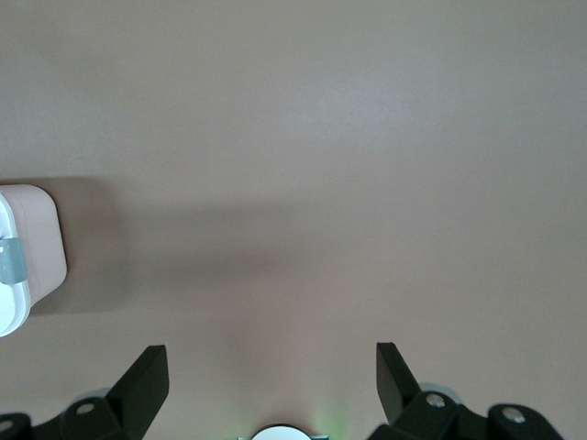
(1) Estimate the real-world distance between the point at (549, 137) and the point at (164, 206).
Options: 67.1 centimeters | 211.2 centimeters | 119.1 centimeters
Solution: 67.1 centimeters
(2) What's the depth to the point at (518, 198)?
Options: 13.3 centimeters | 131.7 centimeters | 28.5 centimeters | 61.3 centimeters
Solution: 61.3 centimeters
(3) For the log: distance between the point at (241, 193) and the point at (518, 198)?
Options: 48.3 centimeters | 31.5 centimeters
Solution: 48.3 centimeters
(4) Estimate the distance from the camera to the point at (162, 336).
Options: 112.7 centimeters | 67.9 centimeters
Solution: 67.9 centimeters
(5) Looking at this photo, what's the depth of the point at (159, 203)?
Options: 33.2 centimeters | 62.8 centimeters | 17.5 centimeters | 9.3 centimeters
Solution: 62.8 centimeters
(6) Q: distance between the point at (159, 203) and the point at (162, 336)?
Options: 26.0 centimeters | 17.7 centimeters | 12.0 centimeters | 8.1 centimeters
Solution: 26.0 centimeters
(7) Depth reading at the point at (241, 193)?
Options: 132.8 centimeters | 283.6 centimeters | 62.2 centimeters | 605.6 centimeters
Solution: 62.2 centimeters
